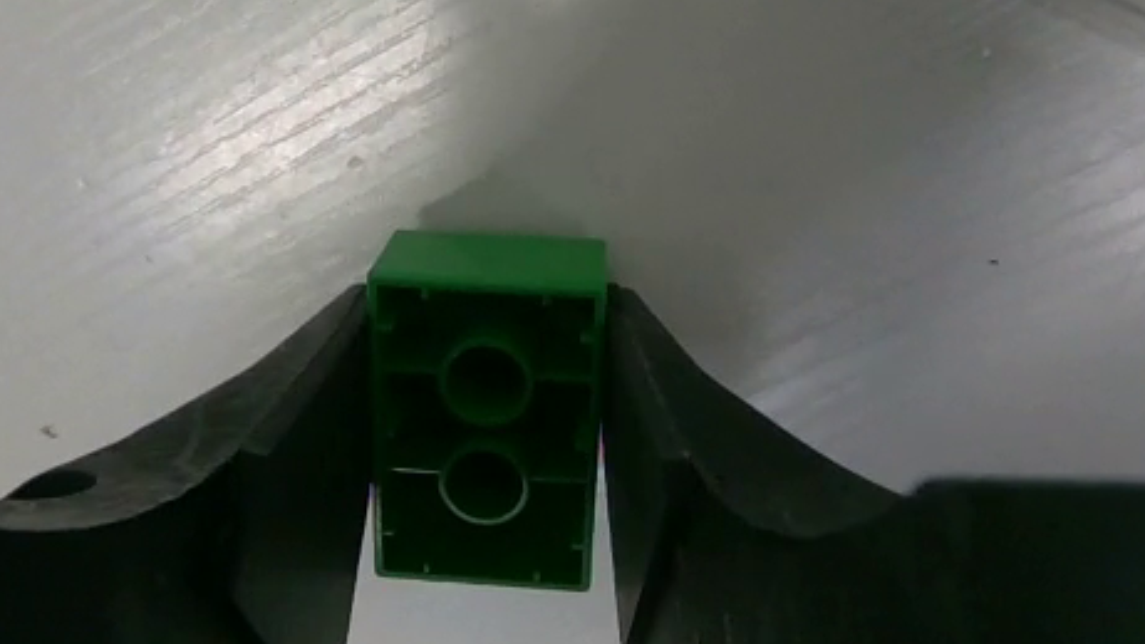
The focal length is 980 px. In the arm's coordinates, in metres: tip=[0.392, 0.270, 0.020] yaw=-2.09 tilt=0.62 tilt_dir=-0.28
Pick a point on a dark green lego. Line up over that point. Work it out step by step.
Dark green lego: at (486, 444)
Going straight down, the gripper lands at: (489, 313)
Offset right in the picture ≈ 0.005 m
Offset up in the picture ≈ -0.010 m
Picture right, in the arm's axes = (cos(yaw), sin(yaw)) = (cos(-2.09), sin(-2.09)) = (-0.496, -0.868)
Picture up, in the arm's axes = (-sin(yaw), cos(yaw)) = (0.868, -0.496)
Move = offset right · picture right + offset up · picture up = 0.005 · (-0.496, -0.868) + (-0.010) · (0.868, -0.496) = (-0.011, 0.001) m
Goal = tip + move = (0.392, 0.270) + (-0.011, 0.001) = (0.381, 0.271) m
Length of the move = √((-0.011)² + 0.001²) = 0.011 m
Lined up already (within 0.02 m)? 0.011 < 0.02, so yes
